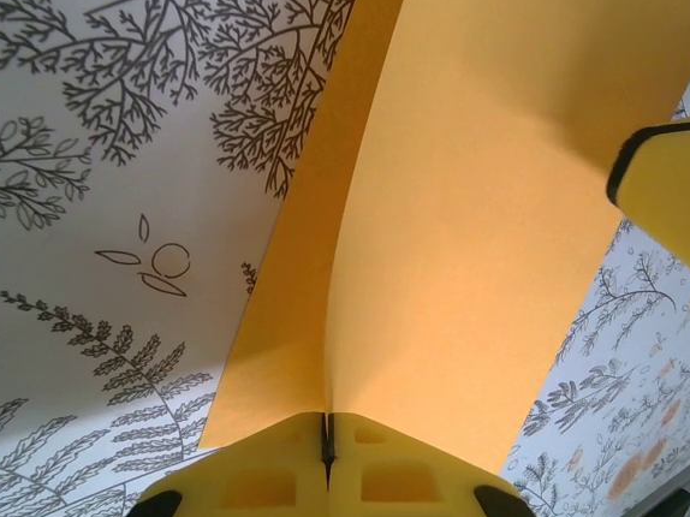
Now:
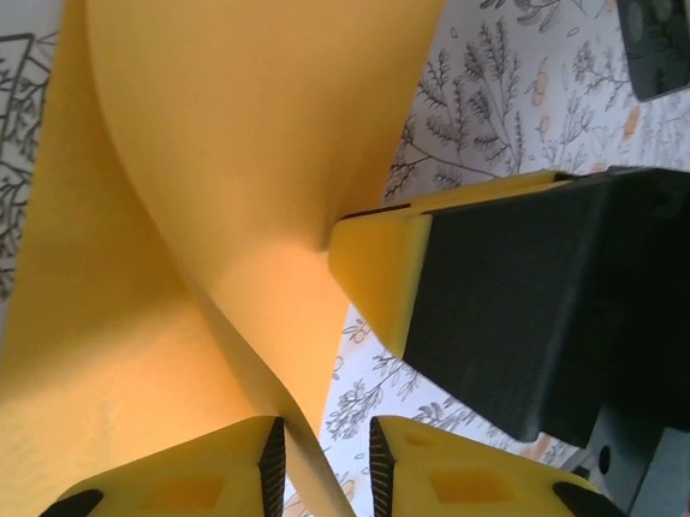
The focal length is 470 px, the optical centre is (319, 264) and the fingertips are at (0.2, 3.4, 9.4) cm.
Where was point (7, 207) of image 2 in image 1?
[305, 111]
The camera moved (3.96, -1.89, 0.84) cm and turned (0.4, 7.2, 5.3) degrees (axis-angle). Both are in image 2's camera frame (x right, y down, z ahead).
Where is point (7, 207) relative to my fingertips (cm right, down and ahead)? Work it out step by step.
In image 1: (305, 111)
Lens distortion: small
Without the rotation = (305, 111) rotated by (-0.4, -7.2, -5.3) degrees = (231, 117)
Parallax in x = 231 - 7 = 224 px
Pixels from centre = 231 - 319 = -88 px
Depth = (focal length * move right - pixels from centre * move ahead) / parallax = (470 * 3.96 - (-88) * 0.84) / 224 = (1861.2 - (-73.92)) / 224 = 1935.12 / 224 = 8.6 cm
Right of the camera = (x - centre x) * depth / focal length = (7 - 319) * 8.6 / 470 = -5.7 cm
Down from the camera = (y - centre y) * depth / focal length = (207 - 264) * 8.6 / 470 = -1.0 cm
Offset = (right, down, depth) - fingertips = (-5.7, -1.0, 8.6) - (0.2, 3.4, 9.4) = (-5.9, -4.4, -0.8) cm
Would the fingertips close on that exact spot? no
